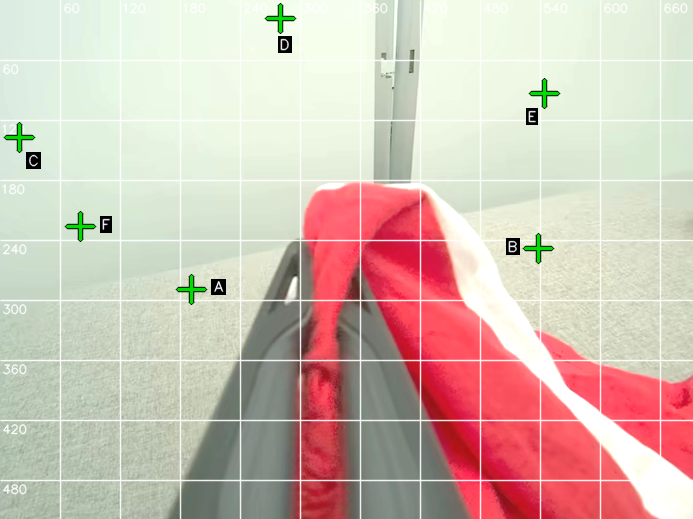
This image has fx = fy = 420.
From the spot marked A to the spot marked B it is 32.3 centimeters.
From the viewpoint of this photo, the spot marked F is 59.9 centimeters away.
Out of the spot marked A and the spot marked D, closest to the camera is the spot marked A.
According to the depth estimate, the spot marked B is 40.8 centimeters from the camera.
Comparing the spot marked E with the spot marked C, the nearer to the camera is the spot marked C.
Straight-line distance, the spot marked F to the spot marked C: 15.5 centimeters.
